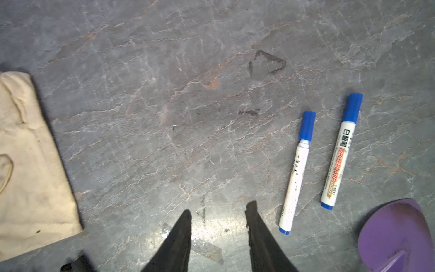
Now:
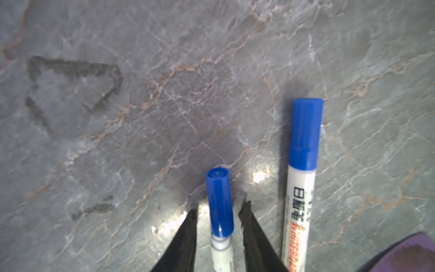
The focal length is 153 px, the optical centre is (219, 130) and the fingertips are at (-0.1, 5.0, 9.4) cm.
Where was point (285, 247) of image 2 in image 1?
[332, 164]
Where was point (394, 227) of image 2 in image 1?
[394, 187]
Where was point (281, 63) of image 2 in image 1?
[346, 79]
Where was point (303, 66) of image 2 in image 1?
[355, 83]
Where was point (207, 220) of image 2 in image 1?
[297, 137]
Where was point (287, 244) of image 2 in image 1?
[334, 162]
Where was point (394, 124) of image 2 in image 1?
[395, 123]
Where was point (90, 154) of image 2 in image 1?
[260, 88]
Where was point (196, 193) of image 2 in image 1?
[295, 122]
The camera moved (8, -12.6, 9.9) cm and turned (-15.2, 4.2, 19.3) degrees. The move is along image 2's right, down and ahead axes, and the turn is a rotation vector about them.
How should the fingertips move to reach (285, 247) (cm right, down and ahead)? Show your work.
In image 1: (332, 164)
Lens distortion: small
With the camera's turn undone = (332, 164) rotated by (15.2, -4.2, -19.3) degrees = (315, 87)
Shift in y = 87 − 247 = -160 px
Pixels from centre = 87 − 130 = -43 px
Depth = (focal length × move down − pixels from centre × move ahead) ÷ shift = (153 × (-12.6) − (-43) × 9.9) ÷ (-160) = (-1927.8 − (-425.7)) ÷ (-160) = -1502.1 ÷ (-160) = 9.4 cm
Right of the camera ≈ 4.0 cm
Down from the camera ≈ 6.7 cm
From the fingertips = (right, down, depth) − fingertips = (4.0, 6.7, 9.4) − (-0.1, 5.0, 9.4) = (4.1, 1.7, 0.0) cm
Would closing now pinch that exact spot? maybe
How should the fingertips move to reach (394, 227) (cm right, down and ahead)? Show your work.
In image 1: (394, 187)
Lens distortion: small
With the camera's turn undone = (394, 187) rotated by (15.2, -4.2, -19.3) degrees = (370, 89)
Shift in y = 89 − 227 = -138 px
Pixels from centre = 89 − 130 = -41 px
Depth = (focal length × move down − pixels from centre × move ahead) ÷ shift = (153 × (-12.6) − (-41) × 9.9) ÷ (-138) = (-1927.8 − (-405.9)) ÷ (-138) = -1521.9 ÷ (-138) = 11.0 cm
Right of the camera ≈ 12.6 cm
Down from the camera ≈ 6.5 cm
From the fingertips = (right, down, depth) − fingertips = (12.6, 6.5, 11.0) − (-0.1, 5.0, 9.4) = (12.7, 1.5, 1.6) cm
Would closing now pinch that exact spot? no
